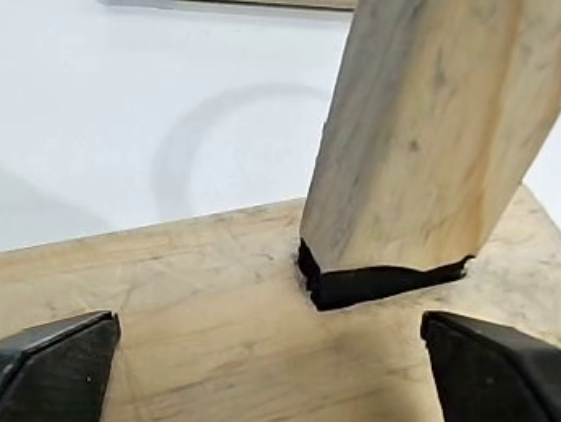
* **the spot at [508, 57] depth estimate:** 3.4 inches
* **the spot at [262, 110] distance from viewpoint:** 6.8 inches
* **deeper of the spot at [204, 387] and the spot at [55, 232]:** the spot at [55, 232]
* **closest to lens, the spot at [555, 33] or the spot at [434, 254]:** the spot at [555, 33]
